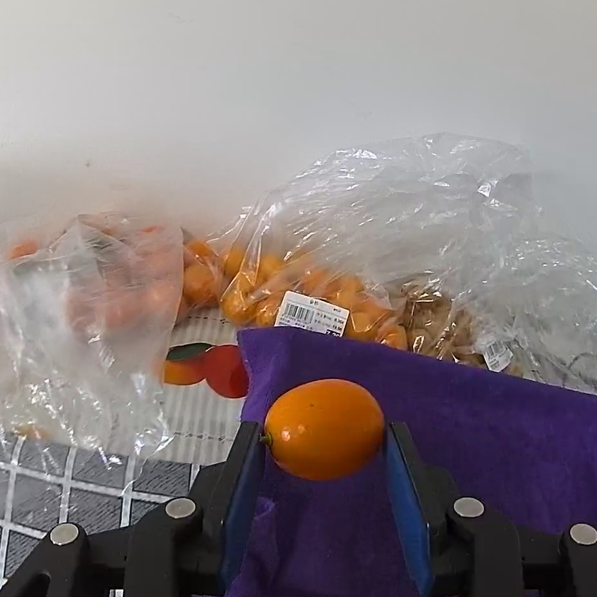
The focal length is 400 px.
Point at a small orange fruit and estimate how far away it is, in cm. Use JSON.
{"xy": [323, 426], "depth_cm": 10.8}
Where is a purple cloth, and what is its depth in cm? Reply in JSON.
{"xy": [534, 450], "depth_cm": 30.5}
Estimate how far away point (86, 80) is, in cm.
26.1
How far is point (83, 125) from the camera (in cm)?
29.1
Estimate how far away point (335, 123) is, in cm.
32.0
